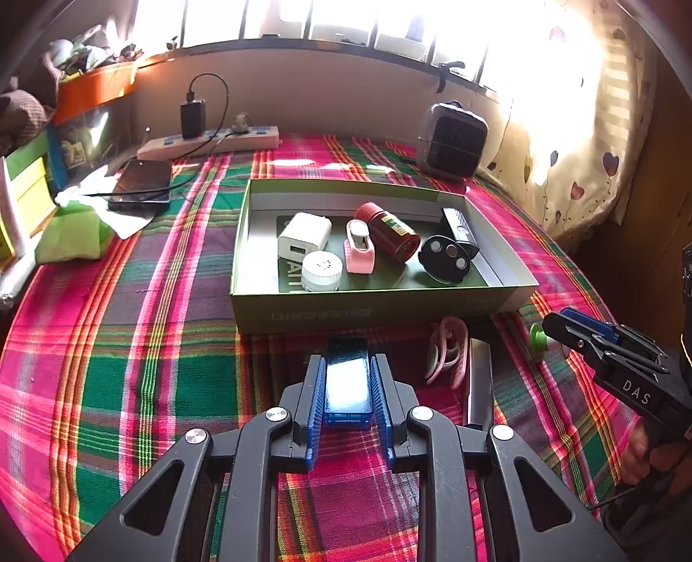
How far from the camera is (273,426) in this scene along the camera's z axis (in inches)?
2.84

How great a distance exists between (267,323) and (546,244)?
0.433m

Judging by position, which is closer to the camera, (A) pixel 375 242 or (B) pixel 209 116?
(A) pixel 375 242

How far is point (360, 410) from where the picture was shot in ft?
0.345

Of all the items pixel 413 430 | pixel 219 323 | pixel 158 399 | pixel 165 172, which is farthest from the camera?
pixel 165 172

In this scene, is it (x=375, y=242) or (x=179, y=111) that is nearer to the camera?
(x=375, y=242)

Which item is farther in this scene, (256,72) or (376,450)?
(256,72)

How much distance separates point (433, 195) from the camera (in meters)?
0.272

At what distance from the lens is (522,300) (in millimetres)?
200

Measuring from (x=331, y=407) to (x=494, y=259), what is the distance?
228 mm

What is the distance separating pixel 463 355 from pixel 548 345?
0.088 meters

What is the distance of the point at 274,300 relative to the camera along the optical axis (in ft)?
0.444

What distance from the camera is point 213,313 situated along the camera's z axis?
0.160 m

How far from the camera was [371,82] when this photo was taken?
439mm

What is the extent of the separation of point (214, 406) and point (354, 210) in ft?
0.711

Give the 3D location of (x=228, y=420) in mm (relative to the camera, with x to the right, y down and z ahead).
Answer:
(-61, 66, 119)

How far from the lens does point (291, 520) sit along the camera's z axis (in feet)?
0.293

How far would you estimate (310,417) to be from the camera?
79 millimetres

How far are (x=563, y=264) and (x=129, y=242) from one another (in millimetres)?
558

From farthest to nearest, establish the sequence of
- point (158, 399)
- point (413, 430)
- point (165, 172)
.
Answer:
1. point (165, 172)
2. point (158, 399)
3. point (413, 430)

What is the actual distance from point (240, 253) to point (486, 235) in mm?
239

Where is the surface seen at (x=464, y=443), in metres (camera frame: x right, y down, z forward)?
(0.037, 0.046, 0.067)

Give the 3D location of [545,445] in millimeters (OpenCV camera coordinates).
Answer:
(143, 108, 126)
